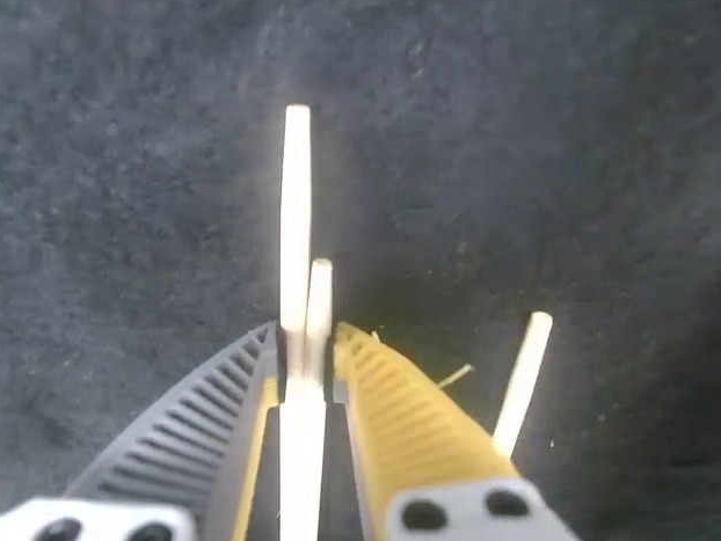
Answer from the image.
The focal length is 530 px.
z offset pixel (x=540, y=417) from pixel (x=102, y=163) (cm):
3.5
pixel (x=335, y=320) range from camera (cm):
12.0
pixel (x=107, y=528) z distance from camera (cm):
6.8
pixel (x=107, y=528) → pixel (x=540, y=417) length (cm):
10.6
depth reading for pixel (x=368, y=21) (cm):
8.9
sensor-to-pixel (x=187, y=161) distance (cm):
10.3
